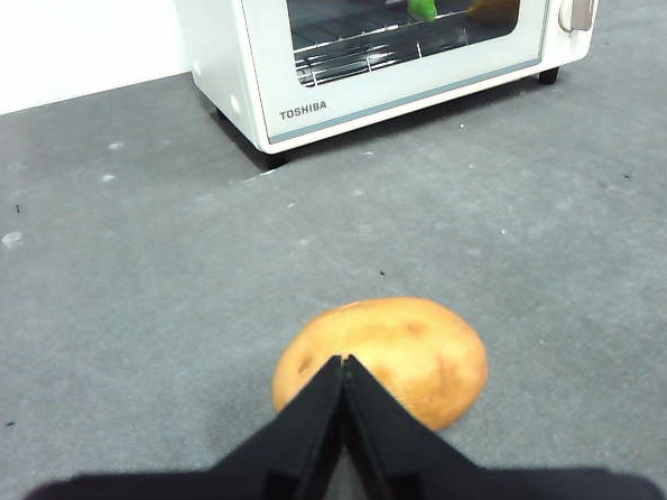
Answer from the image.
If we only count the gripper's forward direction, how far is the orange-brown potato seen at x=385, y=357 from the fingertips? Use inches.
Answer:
2.5
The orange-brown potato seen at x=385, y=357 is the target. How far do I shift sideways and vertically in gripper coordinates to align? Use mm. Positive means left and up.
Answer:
[-15, -28]
